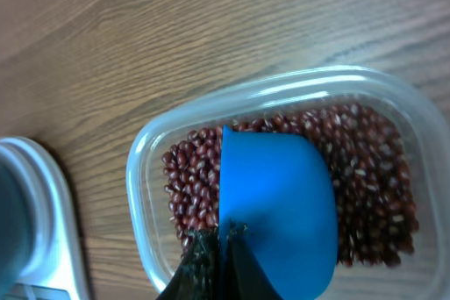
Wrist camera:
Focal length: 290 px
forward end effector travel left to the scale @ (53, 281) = 13.1 cm
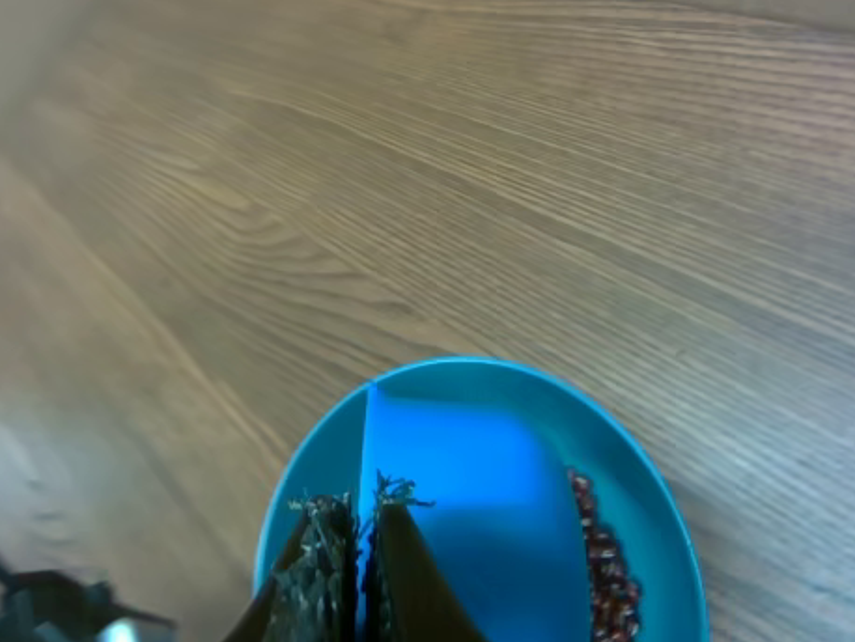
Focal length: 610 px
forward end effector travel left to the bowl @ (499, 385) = 14.0 cm
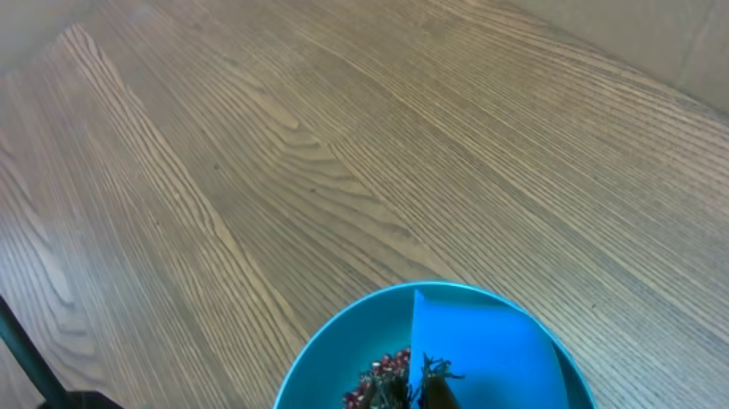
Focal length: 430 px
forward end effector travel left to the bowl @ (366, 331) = 14.2 cm
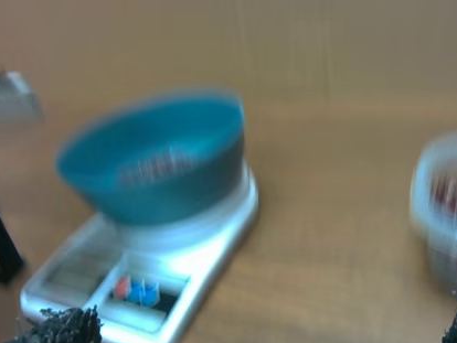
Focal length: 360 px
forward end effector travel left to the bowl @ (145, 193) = 16.4 cm
